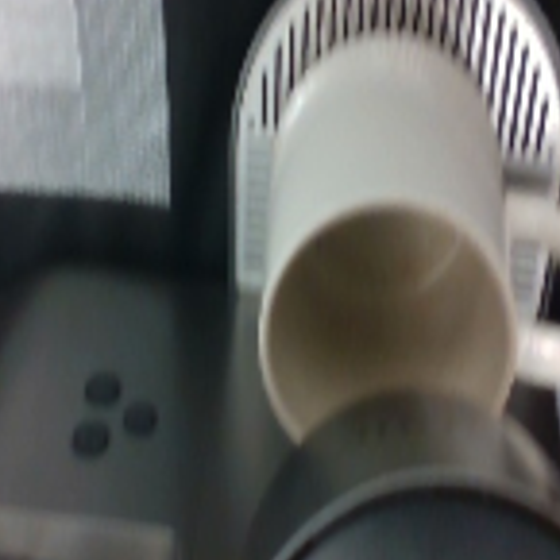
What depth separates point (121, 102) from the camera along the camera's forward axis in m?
0.45

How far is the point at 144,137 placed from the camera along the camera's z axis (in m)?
0.46

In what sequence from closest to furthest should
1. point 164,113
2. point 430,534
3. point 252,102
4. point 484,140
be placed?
point 430,534 → point 484,140 → point 252,102 → point 164,113

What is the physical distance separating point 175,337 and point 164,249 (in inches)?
1.87

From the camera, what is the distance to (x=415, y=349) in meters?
0.42

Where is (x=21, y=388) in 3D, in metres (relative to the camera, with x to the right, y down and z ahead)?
(-0.115, 0.032, 0.419)

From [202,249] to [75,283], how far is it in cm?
6.4

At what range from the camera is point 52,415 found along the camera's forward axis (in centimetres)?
40.8

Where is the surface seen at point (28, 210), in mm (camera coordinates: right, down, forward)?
(-128, -24, 480)

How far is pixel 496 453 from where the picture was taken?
0.22 m

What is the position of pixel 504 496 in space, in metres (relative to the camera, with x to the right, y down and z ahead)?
(0.048, 0.031, 0.206)

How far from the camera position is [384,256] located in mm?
438

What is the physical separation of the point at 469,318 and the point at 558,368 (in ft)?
0.16

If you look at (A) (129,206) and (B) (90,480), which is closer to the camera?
(B) (90,480)

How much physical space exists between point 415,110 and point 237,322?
121mm

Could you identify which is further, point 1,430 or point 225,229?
point 225,229

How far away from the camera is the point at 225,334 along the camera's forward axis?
0.44 metres

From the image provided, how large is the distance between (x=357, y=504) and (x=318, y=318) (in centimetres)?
21.1

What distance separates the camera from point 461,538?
0.677 feet

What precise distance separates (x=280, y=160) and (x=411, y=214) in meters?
0.07

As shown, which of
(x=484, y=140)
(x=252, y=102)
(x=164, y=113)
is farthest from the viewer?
(x=164, y=113)

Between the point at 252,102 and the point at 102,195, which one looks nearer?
the point at 252,102

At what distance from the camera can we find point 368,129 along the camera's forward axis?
36.2cm
